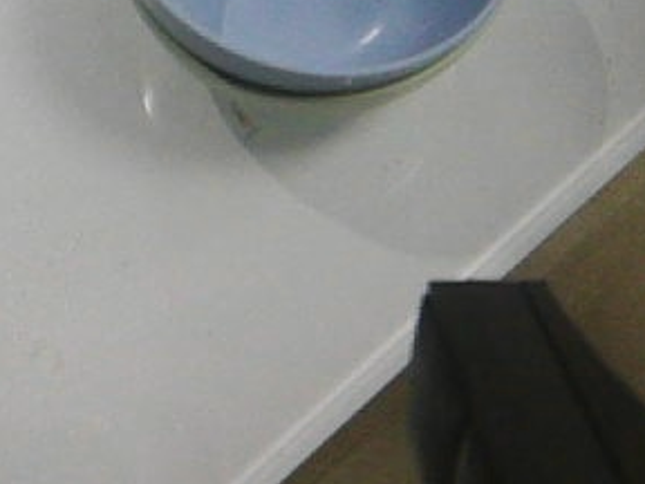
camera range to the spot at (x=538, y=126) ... 40.5 centimeters
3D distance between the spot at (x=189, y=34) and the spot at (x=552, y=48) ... 15.6 centimeters
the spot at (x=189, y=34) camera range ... 32.2 centimeters
